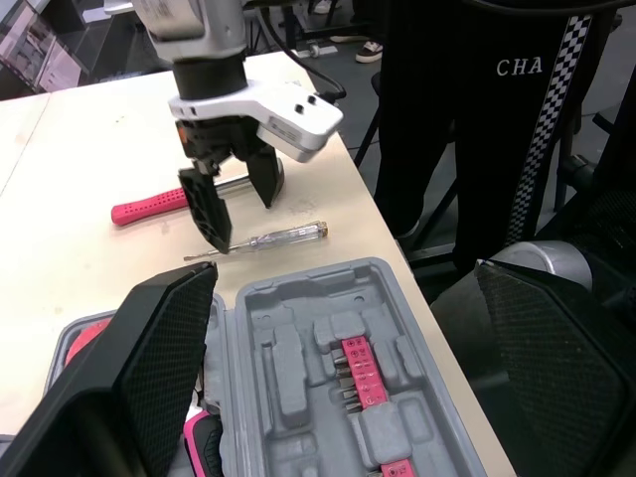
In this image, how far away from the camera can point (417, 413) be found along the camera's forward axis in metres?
0.223

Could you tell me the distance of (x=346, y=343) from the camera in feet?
0.835

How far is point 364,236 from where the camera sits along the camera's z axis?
34.4cm

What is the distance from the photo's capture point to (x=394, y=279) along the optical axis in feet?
0.944

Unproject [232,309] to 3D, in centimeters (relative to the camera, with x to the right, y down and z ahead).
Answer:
(-6.4, 5.3, 29.0)

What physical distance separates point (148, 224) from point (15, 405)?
0.590 feet

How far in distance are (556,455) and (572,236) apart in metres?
0.621

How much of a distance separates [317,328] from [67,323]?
0.202m

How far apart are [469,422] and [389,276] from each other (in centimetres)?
10.8

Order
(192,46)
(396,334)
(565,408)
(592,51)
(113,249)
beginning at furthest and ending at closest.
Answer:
(592,51), (113,249), (396,334), (192,46), (565,408)

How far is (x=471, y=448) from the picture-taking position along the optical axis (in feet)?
0.688

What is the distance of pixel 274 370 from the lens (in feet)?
0.811

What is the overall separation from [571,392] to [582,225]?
62.0 cm

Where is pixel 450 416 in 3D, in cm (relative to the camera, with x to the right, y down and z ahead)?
(7.5, 10.1, 22.0)

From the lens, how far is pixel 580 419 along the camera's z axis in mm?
65

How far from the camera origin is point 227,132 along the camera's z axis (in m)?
0.259

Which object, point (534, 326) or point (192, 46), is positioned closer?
point (534, 326)

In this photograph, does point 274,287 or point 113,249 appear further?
point 113,249

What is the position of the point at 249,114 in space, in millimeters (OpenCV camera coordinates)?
(-42, -76, 238)

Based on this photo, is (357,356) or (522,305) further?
(357,356)

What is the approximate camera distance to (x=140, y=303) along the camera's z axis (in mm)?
72

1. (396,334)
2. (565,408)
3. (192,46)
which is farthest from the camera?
(396,334)
